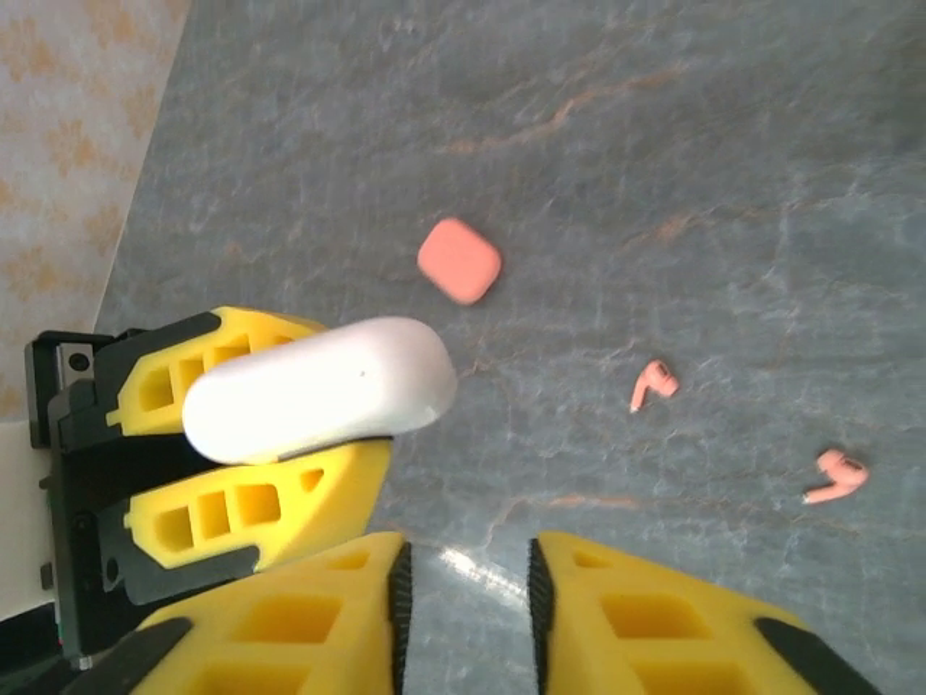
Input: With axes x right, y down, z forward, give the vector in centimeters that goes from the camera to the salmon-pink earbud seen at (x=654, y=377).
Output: 10.7, 2.0, 32.6
